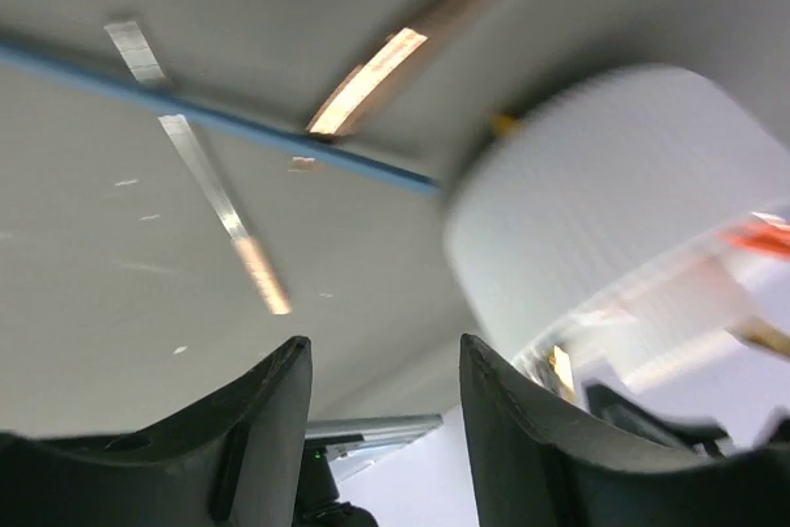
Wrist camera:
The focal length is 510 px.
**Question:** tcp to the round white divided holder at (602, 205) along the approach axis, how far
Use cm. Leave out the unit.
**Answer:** 5.5

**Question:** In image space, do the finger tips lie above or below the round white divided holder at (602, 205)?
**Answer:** below

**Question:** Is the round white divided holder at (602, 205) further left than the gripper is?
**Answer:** no

